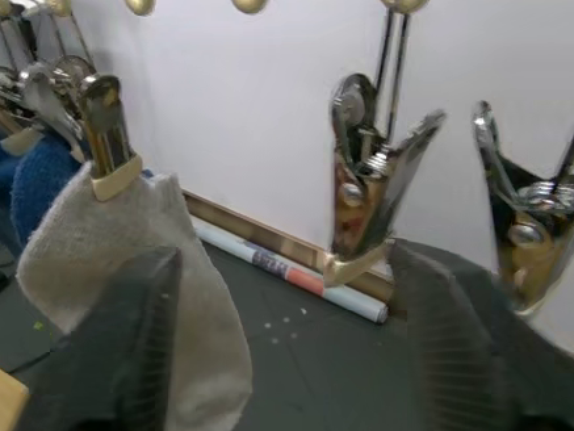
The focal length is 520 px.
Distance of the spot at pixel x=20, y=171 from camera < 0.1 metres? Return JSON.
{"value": false}

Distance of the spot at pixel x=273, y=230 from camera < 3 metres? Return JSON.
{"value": true}

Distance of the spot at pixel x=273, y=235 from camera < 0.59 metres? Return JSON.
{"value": false}

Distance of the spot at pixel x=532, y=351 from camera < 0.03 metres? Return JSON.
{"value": false}

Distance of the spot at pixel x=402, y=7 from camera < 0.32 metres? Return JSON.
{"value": true}

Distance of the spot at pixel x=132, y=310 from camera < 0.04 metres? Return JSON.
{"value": false}

